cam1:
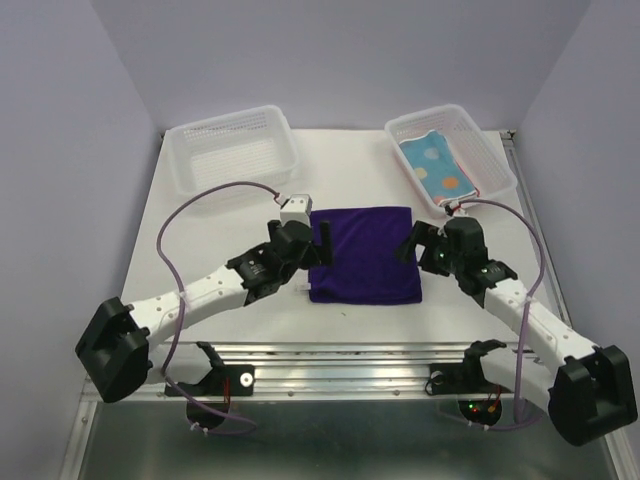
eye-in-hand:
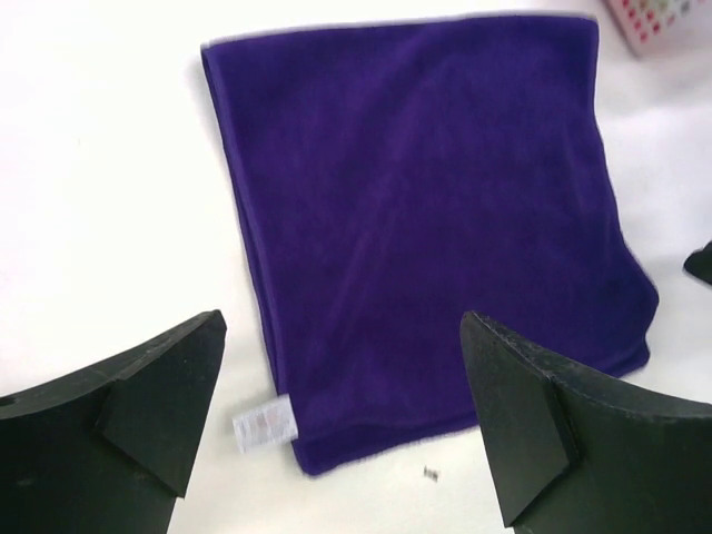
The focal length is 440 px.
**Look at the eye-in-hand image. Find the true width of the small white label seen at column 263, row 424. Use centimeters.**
Side to side, the width of the small white label seen at column 263, row 424 is about 2.3 cm.

